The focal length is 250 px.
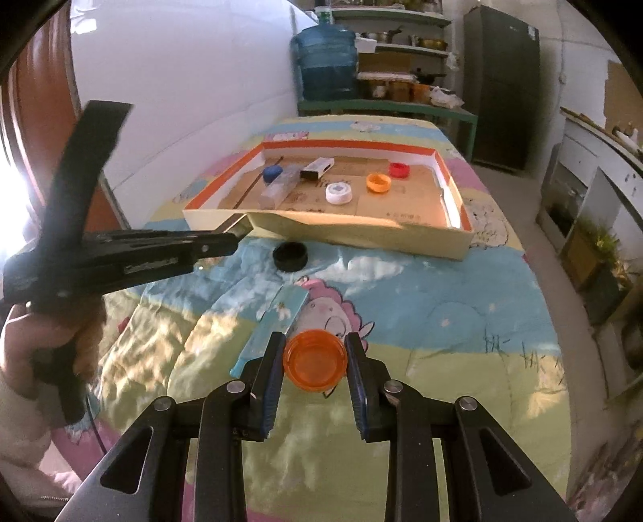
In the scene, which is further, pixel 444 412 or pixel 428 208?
pixel 428 208

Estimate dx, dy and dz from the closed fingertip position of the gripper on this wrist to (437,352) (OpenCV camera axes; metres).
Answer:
(0.080, 0.016, 0.018)

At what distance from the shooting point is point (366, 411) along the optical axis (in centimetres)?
6.9

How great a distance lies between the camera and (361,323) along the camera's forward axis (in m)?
0.170

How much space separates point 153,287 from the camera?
211 millimetres

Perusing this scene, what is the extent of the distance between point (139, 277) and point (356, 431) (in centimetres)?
14.1

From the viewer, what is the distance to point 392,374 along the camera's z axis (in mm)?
142

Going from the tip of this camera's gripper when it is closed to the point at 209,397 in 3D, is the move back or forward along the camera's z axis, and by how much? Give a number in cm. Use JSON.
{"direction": "back", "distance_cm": 5.9}

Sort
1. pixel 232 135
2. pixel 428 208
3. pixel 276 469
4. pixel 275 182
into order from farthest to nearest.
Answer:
pixel 232 135 > pixel 275 182 > pixel 428 208 > pixel 276 469

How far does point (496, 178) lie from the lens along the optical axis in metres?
1.458

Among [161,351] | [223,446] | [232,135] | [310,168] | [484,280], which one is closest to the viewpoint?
[223,446]

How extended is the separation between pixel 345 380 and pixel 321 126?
61.6 cm

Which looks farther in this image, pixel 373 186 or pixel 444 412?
pixel 373 186

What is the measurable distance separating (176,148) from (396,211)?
0.375 meters

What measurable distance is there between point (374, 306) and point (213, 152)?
1.534 ft

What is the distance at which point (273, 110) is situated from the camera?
0.687 metres

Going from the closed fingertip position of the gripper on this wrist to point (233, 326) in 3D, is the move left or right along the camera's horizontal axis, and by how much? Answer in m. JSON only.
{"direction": "left", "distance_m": 0.063}

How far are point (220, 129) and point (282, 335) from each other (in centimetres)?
52.6

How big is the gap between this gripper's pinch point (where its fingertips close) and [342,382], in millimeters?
35

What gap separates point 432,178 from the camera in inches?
12.05

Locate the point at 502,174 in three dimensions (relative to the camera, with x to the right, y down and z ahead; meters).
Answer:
(1.551, -0.841, 1.514)

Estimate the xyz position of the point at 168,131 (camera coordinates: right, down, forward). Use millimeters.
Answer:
(-251, -242, 310)

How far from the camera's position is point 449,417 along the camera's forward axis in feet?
0.209

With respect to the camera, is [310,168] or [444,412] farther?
[310,168]

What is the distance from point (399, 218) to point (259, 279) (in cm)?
15.5

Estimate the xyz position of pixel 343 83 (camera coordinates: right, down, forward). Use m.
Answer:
(0.114, -0.848, 0.854)

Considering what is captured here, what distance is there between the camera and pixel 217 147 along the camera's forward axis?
0.455 m
